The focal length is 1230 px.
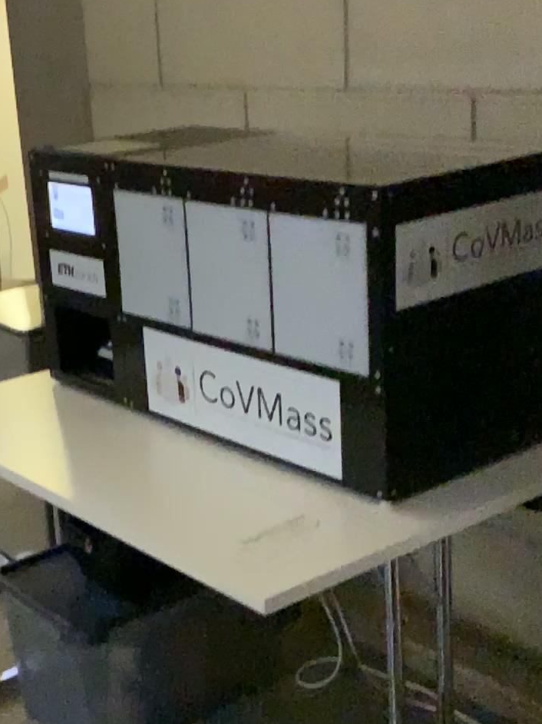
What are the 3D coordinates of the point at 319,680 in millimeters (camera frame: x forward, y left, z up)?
(2821, -112, -730)

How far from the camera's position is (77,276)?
2.55 metres

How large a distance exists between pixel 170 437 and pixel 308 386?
0.37 metres

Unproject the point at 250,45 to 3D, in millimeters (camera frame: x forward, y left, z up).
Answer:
(3214, 54, 822)

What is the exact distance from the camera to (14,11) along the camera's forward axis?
378 centimetres

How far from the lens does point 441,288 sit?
1.97 metres

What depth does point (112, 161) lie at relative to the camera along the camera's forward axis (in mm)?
2351

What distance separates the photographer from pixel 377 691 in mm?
2746

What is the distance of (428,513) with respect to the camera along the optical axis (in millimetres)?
1967

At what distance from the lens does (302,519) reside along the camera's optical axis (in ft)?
6.33

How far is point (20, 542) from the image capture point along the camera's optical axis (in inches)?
115

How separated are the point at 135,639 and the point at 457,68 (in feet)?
4.63

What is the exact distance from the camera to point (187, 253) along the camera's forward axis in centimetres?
224

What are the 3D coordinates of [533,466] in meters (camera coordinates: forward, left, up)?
(2.09, -0.44, -0.18)
